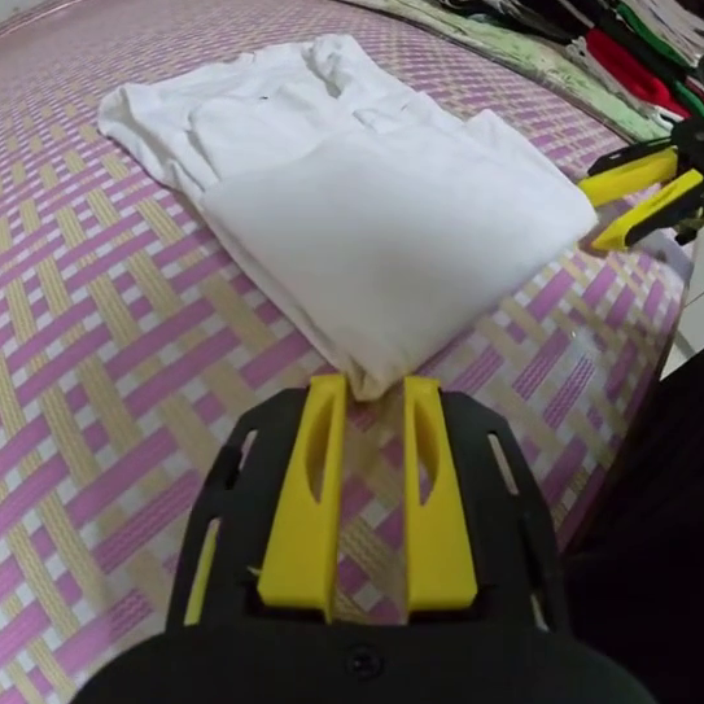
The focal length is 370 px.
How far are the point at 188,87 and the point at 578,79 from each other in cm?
73.8

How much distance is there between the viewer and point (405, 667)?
0.137ft

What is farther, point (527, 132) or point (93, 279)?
point (527, 132)

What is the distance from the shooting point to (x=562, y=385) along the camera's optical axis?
0.746 ft

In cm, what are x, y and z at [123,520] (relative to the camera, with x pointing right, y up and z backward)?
(-12.0, -8.5, -15.6)

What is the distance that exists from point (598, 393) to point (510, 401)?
0.268ft

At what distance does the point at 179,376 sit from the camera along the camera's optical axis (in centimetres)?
19.8

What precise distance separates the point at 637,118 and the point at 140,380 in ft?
2.955

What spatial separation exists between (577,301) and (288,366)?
9.40 inches

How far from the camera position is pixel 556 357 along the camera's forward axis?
23.8 centimetres

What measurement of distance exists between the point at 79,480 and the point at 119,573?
0.055 m

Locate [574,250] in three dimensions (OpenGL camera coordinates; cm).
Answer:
(21.0, 10.0, -30.0)

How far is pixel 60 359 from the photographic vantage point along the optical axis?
0.192m

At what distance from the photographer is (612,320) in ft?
0.875

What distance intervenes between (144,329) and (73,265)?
10.3 centimetres

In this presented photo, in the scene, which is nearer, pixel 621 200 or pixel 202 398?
pixel 202 398

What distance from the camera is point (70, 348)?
0.646ft

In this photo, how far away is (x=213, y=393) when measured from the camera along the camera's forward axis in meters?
0.196

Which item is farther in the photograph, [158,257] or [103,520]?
[158,257]

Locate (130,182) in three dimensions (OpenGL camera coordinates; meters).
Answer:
(-0.206, 0.158, -0.284)

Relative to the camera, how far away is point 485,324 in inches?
9.53

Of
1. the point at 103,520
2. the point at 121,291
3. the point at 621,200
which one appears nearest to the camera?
the point at 103,520

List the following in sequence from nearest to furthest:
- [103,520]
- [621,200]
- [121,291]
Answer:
[103,520]
[121,291]
[621,200]
